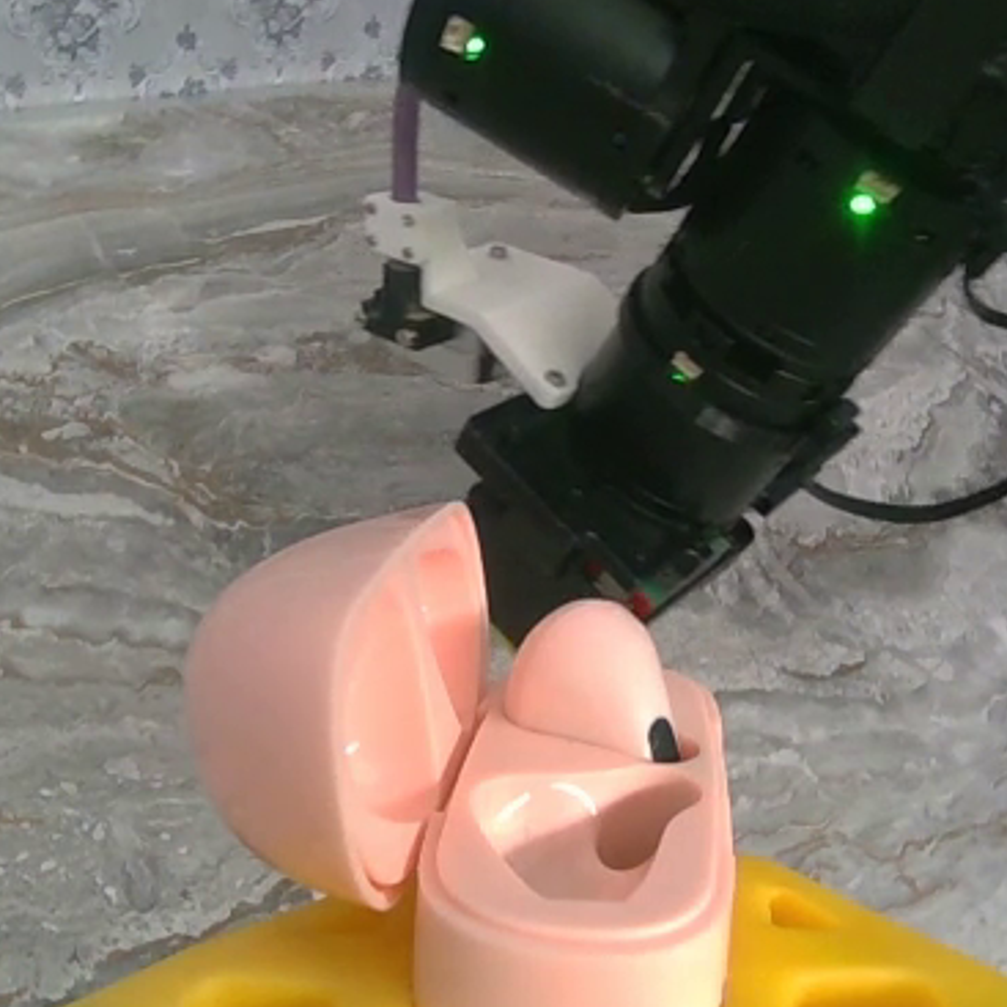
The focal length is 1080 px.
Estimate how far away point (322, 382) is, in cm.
45.5
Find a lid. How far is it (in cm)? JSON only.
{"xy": [336, 665], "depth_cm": 6.4}
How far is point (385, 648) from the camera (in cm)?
7.1
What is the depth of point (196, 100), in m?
0.57
